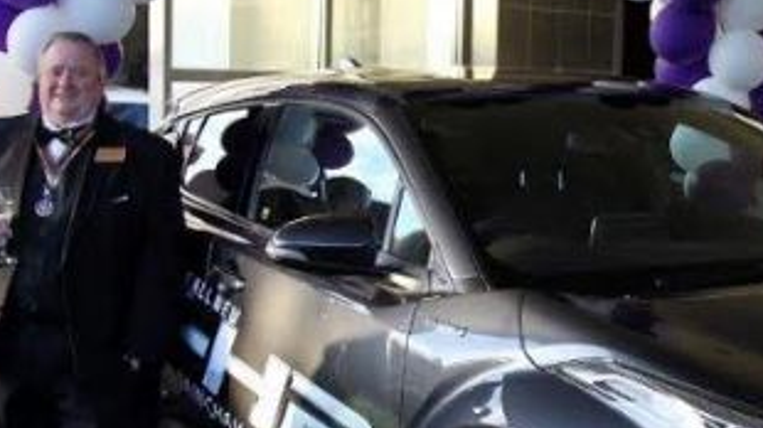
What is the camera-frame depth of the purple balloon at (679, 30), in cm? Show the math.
Opposite edges: (650, 33), (715, 33)
Physical size parallel to the image plane ≈ 27.4 cm
Apparent size = 715 − 650 = 65 px
Focal length ≈ 1700 px
Distance from the camera = focal length × physical size ÷ apparent size = 1700 × 27.4 ÷ 65 = 716.6 cm
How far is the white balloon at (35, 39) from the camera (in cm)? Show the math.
Opposite edges: (56, 6), (13, 64)
Physical size parallel to the image plane ≈ 25.2 cm
Apparent size = √((56 − 13)² + (64 − 6)²) = 72 px
Distance from the camera = focal length × physical size ÷ apparent size = 1700 × 25.2 ÷ 72 = 595.0 cm
